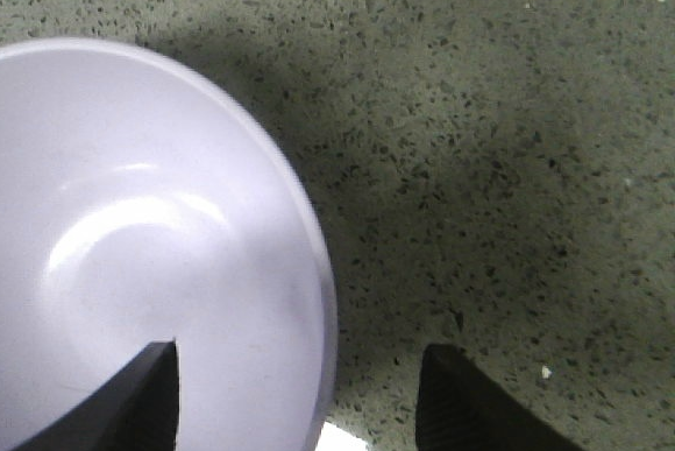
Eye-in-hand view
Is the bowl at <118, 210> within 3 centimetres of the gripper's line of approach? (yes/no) No
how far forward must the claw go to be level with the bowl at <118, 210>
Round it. 3 inches
